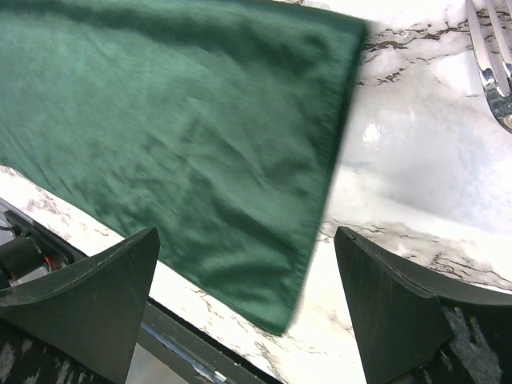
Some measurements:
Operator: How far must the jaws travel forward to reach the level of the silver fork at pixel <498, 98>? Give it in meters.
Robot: Around 0.022 meters to go.
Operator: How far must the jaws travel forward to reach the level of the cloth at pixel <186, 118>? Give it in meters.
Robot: Around 0.102 meters to go.
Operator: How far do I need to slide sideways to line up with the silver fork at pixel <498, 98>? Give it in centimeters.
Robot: About 9.8 centimeters to the right, I think.
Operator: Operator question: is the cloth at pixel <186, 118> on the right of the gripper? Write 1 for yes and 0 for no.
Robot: 0
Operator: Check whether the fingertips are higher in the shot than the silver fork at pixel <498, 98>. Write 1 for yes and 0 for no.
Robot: 0.
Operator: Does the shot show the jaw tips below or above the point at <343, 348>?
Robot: In the shot, the jaw tips are above the point at <343, 348>.
